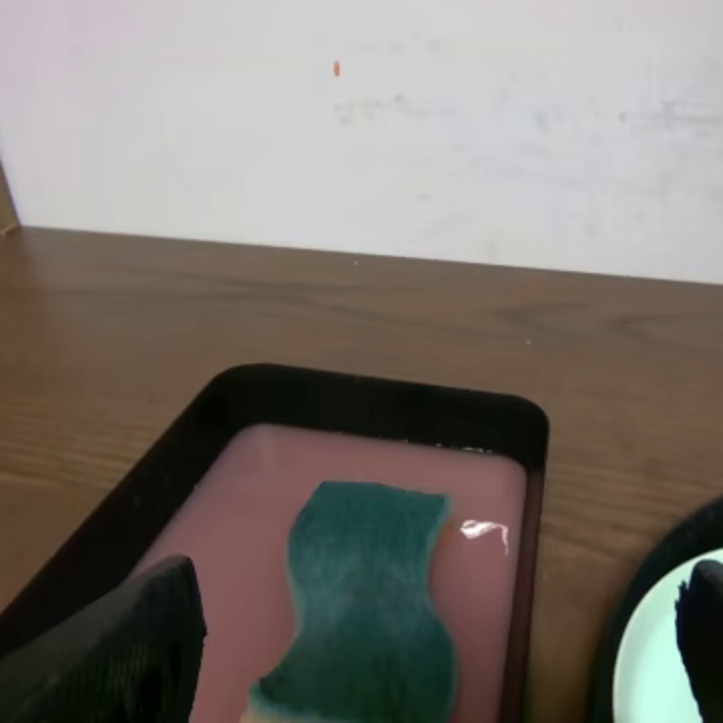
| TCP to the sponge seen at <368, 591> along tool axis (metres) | 0.121 |
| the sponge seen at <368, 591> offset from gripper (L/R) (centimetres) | left 2.9 |
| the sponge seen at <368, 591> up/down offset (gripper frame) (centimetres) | down 12.3 |
